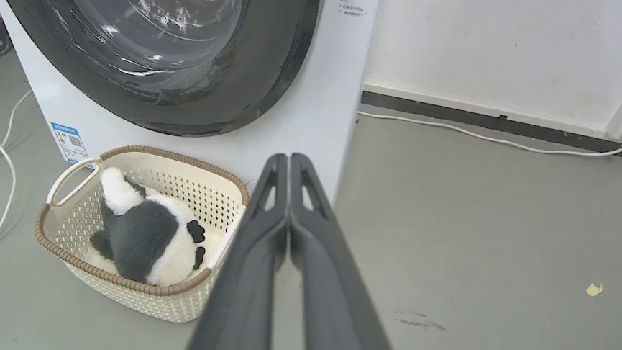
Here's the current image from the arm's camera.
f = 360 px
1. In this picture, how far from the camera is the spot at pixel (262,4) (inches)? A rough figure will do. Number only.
15
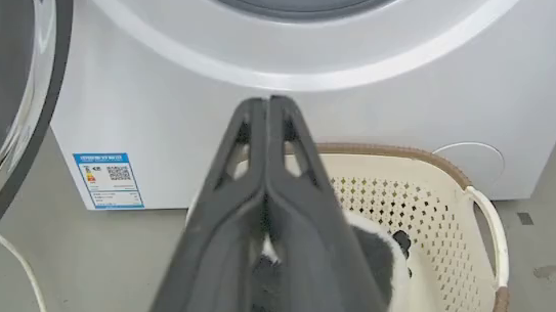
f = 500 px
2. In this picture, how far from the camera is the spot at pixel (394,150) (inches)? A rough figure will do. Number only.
24
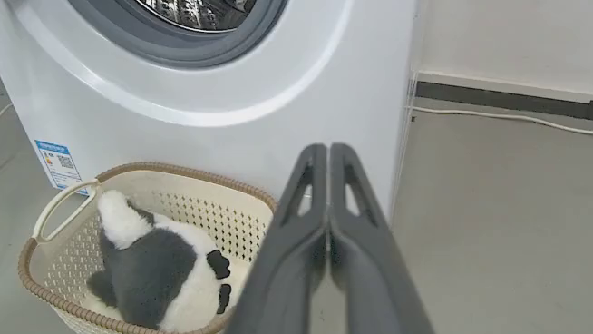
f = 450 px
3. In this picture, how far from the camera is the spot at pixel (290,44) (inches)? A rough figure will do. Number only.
20
